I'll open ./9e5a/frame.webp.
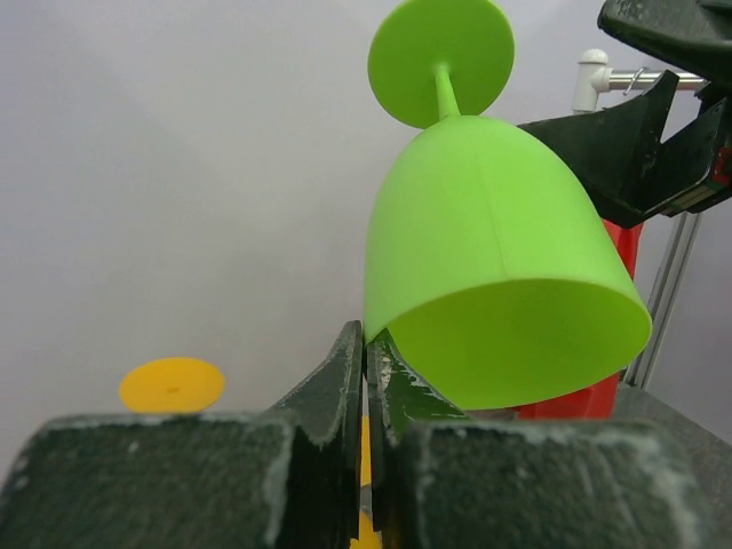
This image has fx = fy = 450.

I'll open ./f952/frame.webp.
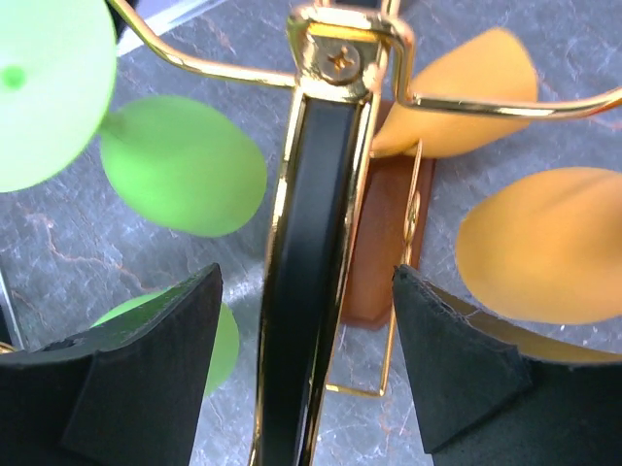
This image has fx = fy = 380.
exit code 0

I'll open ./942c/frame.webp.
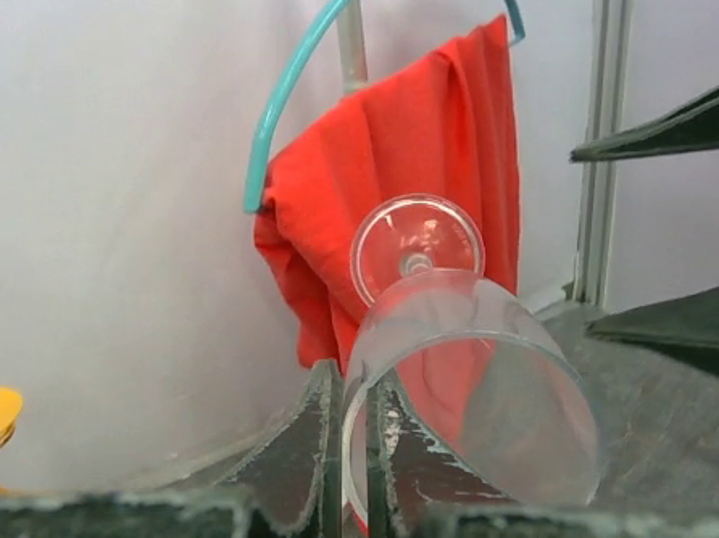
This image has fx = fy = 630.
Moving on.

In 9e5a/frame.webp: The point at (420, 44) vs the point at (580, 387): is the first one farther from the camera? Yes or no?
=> yes
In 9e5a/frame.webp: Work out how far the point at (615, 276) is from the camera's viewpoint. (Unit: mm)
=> 119
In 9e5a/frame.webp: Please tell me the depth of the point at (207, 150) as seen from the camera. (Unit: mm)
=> 456
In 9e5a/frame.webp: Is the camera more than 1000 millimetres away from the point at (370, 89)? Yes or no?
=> no
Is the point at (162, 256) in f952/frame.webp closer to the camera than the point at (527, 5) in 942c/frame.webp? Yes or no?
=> yes
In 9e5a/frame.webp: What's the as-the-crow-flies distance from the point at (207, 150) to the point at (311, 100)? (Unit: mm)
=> 121
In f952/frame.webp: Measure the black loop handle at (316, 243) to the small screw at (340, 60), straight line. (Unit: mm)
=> 52
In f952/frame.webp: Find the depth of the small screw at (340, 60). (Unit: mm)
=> 105
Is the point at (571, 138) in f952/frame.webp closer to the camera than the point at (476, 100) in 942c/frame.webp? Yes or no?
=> yes
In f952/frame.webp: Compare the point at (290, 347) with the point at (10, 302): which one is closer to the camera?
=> point at (290, 347)
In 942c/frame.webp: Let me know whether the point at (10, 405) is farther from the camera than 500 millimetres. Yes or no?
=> no
